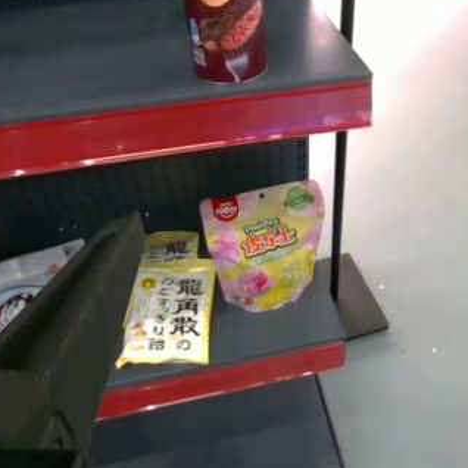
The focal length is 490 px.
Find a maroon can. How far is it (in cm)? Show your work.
Position in the image: (224, 3)
Opposite edges: (190, 32), (262, 29)
Apparent size = sqrt((262 - 190)**2 + (32 - 29)**2) = 72 px
True size ~ 6.0 cm
Depth = focal length * true size / apparent size = 490 * 6.0 / 72 = 40.8 cm
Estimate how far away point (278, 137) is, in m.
0.44
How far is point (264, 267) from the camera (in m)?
0.73
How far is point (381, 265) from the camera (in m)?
1.65
